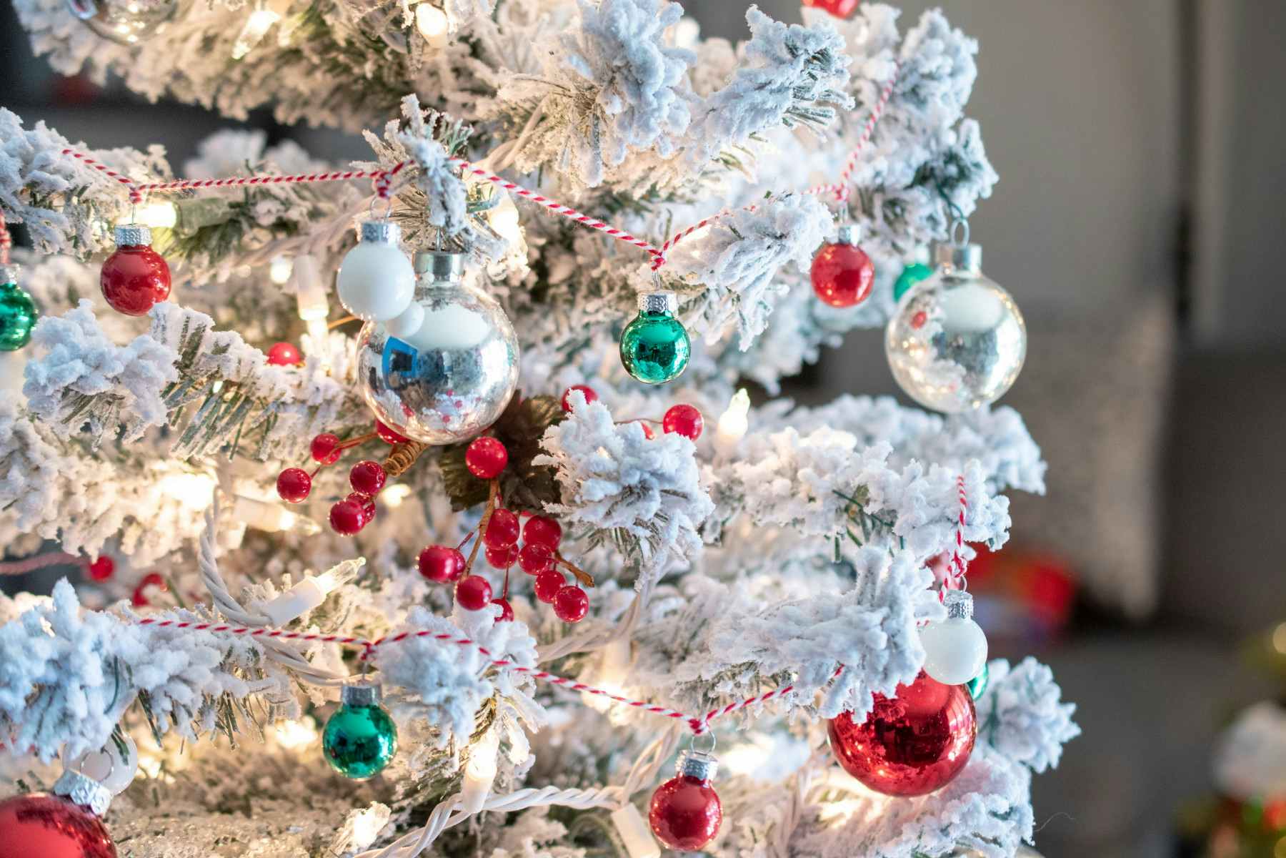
Checking: how far is pixel <545, 311> from my camera right now, in mm?
787 mm

Checking: how far is the large red shiny bauble near <908, 738> from my camera right now, in mm?
701 mm

Checking: how far is pixel <706, 109> from my camera right now, in mm?
654 mm

Checking: how far is the small green mercury glass ornament near <359, 733> from my camera right now, in mm?
641 mm

